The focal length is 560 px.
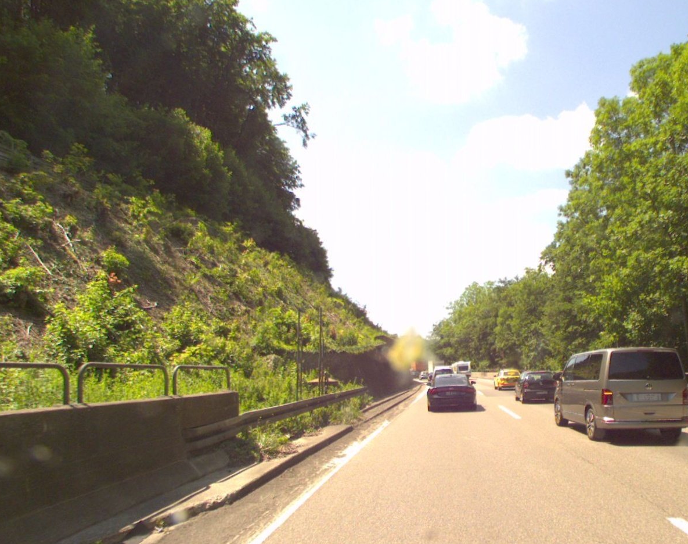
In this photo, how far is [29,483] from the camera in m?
4.84

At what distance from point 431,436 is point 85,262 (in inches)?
604

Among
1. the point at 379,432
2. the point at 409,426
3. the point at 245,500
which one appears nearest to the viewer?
the point at 245,500

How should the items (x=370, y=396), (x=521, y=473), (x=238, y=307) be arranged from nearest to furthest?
(x=521, y=473) → (x=370, y=396) → (x=238, y=307)

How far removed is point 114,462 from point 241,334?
18.9 metres

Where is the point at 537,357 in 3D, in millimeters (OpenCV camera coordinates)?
(24176, 10233, 66229)

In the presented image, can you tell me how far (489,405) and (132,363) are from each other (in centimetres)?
1455

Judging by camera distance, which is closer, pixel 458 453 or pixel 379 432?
pixel 458 453

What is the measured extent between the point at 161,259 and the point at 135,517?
76.9ft

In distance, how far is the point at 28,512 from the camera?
476 centimetres

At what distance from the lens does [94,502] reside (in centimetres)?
558

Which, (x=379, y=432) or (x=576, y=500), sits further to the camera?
(x=379, y=432)

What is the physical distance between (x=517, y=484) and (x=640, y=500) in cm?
169

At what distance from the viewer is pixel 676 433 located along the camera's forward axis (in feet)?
31.8

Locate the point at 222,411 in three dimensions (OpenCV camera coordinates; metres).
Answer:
(-1.82, 2.14, 8.84)

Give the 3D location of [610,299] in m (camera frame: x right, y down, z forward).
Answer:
(15.90, 1.45, 31.58)

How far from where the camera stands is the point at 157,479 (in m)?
6.68

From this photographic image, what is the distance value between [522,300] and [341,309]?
25380mm

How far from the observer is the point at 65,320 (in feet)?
57.3

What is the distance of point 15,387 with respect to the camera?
11.5 m

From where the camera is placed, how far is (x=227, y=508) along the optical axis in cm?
639

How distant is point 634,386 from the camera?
9762 millimetres

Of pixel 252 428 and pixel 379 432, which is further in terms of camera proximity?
pixel 379 432
